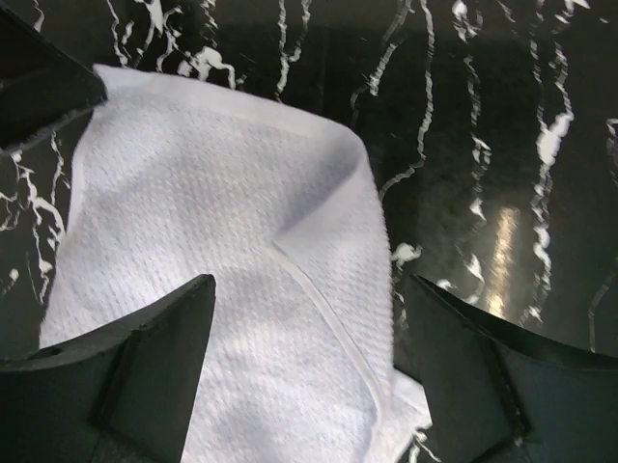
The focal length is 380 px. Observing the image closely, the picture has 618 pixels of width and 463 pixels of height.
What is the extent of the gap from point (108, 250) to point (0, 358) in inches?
4.35

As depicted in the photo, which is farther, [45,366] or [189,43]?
[189,43]

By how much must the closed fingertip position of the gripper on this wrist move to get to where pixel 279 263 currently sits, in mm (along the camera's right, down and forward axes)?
(-17, -3, 65)

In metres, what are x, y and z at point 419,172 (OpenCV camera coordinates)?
(0.059, -0.035, 0.209)

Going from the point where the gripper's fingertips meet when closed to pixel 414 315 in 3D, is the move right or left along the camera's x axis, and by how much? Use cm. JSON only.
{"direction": "right", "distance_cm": 3.9}

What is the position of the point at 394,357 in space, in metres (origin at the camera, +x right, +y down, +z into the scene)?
(0.049, 0.074, 0.229)

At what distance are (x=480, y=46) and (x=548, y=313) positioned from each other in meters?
0.156

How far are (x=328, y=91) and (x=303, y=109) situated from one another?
0.054ft

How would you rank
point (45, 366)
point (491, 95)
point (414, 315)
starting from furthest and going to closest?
point (491, 95) > point (414, 315) > point (45, 366)

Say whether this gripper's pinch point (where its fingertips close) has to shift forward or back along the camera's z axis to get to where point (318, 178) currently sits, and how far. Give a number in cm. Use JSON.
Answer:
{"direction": "forward", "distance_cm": 5.8}

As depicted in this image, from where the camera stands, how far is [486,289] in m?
0.219

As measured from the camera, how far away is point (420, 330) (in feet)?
0.432

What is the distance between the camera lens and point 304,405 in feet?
0.758

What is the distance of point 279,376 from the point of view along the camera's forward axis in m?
0.224

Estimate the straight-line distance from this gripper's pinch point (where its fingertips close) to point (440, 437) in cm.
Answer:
6.8

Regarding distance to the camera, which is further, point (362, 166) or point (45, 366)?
point (362, 166)

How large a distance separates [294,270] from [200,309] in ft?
0.286

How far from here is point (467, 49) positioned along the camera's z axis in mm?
196

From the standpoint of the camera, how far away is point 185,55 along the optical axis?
203 millimetres

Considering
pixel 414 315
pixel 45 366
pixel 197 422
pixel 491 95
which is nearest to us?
pixel 45 366

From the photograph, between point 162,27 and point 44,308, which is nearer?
point 162,27

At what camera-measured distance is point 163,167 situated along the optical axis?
0.678 ft

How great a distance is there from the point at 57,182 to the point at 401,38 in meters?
0.209

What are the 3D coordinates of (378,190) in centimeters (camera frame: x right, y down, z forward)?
(3.6, -2.5, 21.1)

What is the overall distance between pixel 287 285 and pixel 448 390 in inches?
4.88

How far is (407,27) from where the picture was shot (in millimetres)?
196

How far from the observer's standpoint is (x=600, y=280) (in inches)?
8.46
